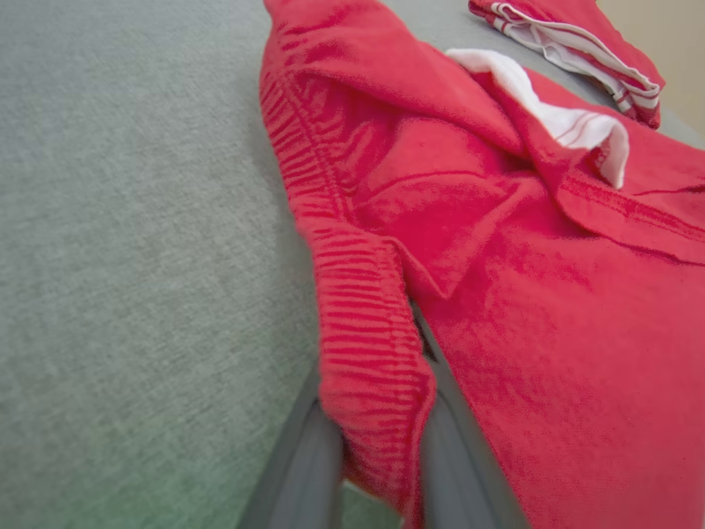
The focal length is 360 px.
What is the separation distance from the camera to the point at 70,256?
98mm

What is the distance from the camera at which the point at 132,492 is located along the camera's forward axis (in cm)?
7.4

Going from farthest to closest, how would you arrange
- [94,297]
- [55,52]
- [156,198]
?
[55,52] > [156,198] > [94,297]

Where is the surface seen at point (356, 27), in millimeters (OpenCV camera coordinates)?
(1, -81, 125)

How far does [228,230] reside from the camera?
118 millimetres

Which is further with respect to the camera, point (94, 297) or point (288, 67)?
point (288, 67)

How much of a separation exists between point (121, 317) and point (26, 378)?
0.023 metres

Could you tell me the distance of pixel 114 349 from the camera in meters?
0.088

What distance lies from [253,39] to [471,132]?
0.480 feet

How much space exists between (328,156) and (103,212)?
7.0cm

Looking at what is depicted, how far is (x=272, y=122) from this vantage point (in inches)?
5.10

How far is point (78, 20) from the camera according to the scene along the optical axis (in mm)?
174

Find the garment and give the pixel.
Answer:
[525, 257]

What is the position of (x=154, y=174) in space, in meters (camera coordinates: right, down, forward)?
(-0.066, -0.030, 0.123)

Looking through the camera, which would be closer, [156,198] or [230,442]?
[230,442]

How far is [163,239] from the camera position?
0.109m

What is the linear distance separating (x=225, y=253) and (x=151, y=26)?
15.3 cm

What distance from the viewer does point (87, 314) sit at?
0.298 ft
